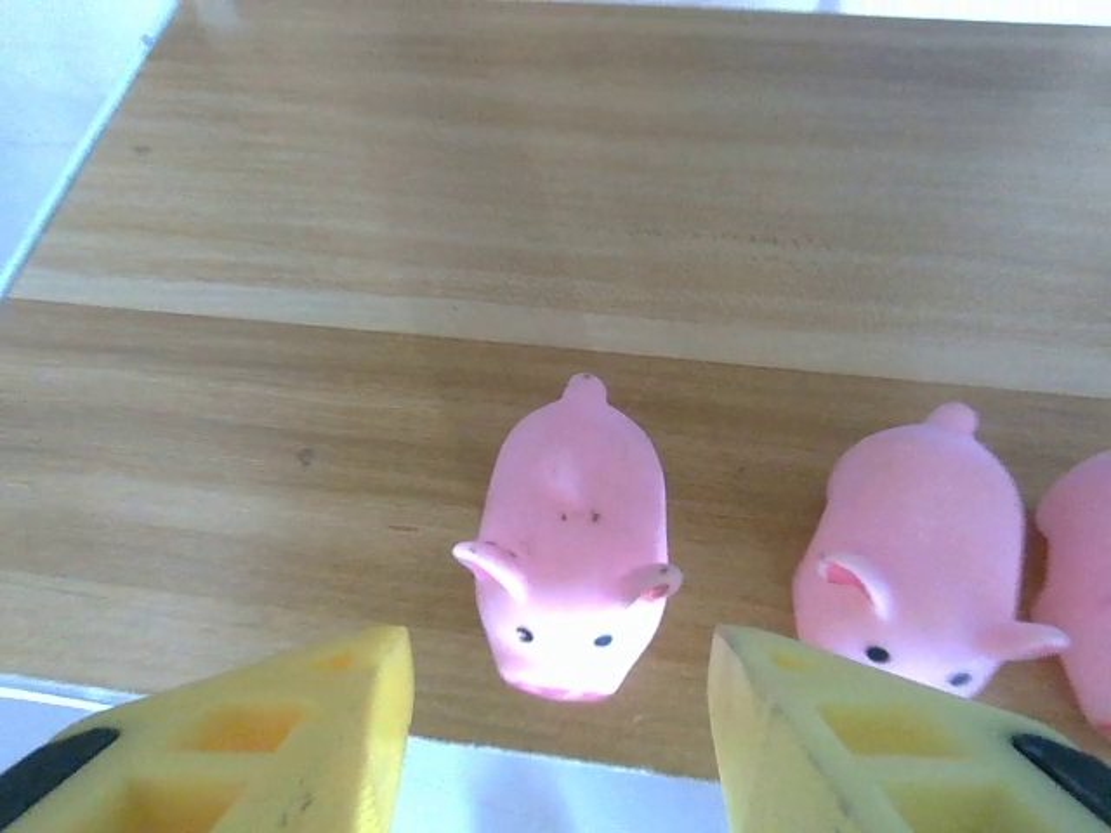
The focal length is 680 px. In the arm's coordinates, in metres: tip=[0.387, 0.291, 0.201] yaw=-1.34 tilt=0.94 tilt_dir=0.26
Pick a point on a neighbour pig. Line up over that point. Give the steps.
Neighbour pig: at (912, 564)
Spot straight below the gripper: (562, 665)
Error right in the picture ≈ 0.050 m
Error up in the picture ≈ 0.013 m
Picture right, in the arm's axes = (cos(yaw), sin(yaw)) = (cos(-1.34), sin(-1.34)) = (0.229, -0.973)
Picture up, in the arm's axes = (-sin(yaw), cos(yaw)) = (0.973, 0.229)
Move = error right * picture right + error up * picture up = 0.050 * (0.229, -0.973) + 0.013 * (0.973, 0.229) = (0.024, -0.046) m
Target = tip + move = (0.387, 0.291) + (0.024, -0.046) = (0.411, 0.245) m
Length of the move = sqrt(0.024^2 + (-0.046)^2) = 0.052 m
Already lined up (within 0.02 m)? 0.052 >= 0.02, so no
